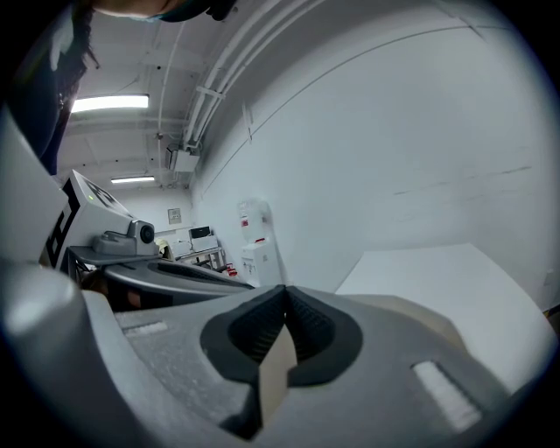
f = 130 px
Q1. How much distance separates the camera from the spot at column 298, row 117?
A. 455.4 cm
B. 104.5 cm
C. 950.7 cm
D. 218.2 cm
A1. B.

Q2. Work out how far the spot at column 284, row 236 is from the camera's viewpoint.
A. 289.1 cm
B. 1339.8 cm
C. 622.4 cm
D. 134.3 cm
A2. D.

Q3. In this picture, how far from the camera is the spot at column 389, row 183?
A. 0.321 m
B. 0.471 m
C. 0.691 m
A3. C.

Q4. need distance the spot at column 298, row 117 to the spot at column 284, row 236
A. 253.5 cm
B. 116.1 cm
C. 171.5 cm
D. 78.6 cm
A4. B.

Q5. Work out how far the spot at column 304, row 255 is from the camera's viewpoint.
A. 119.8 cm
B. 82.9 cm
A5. A.

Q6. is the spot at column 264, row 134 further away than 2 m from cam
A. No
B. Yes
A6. A.

